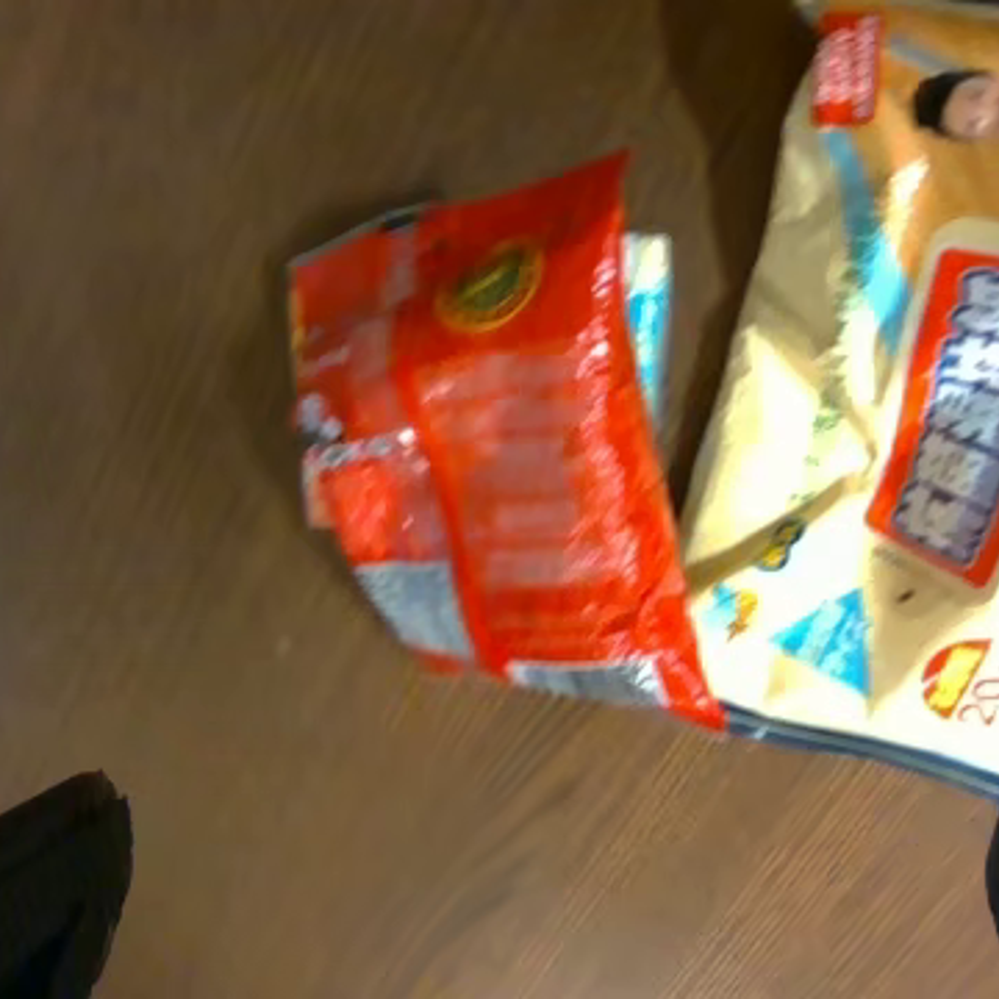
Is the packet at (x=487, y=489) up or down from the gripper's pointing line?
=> down
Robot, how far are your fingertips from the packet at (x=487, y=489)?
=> roughly 5.9 inches
